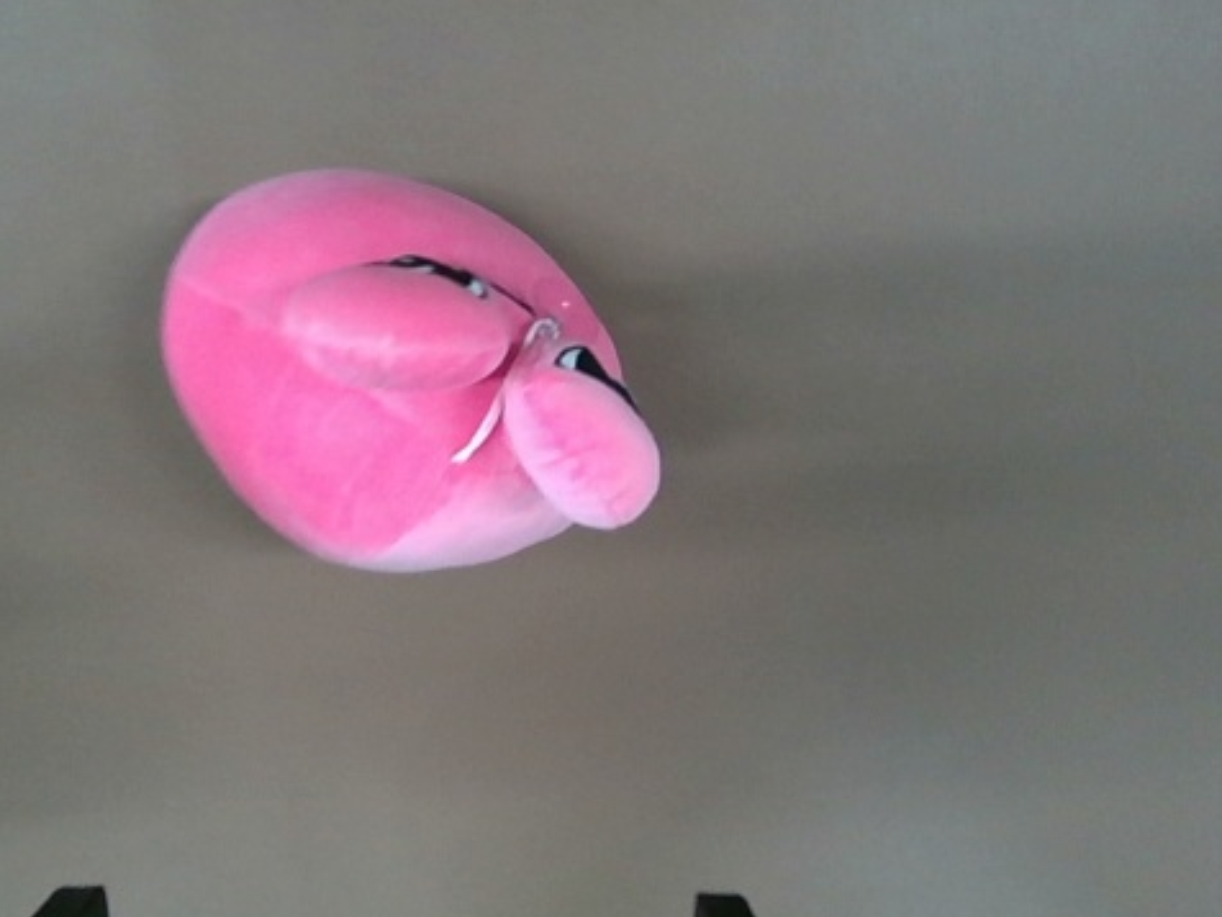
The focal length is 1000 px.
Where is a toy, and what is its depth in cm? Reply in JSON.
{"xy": [396, 373], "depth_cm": 26.8}
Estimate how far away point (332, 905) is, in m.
0.601
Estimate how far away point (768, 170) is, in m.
0.439
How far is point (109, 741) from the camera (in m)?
0.541
